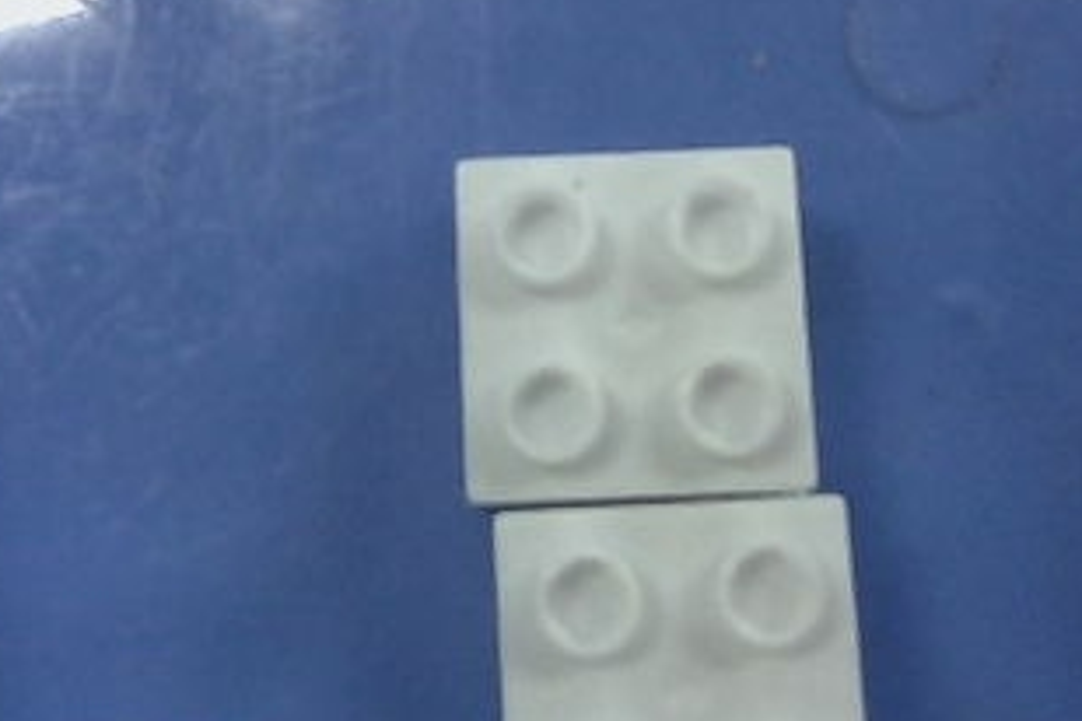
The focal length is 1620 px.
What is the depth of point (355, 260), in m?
0.17
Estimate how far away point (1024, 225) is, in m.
0.17
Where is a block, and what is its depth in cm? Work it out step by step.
Pixel: (684, 708)
Edges: (501, 699), (857, 679)
Size in the image = √((857 - 501)² + (699 - 679)²) = 357 px
Actual size ≈ 3.1 cm
Depth = focal length · actual size / size in the image = 1620 · 3.1 / 357 = 14.1 cm
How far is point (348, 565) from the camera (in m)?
0.16
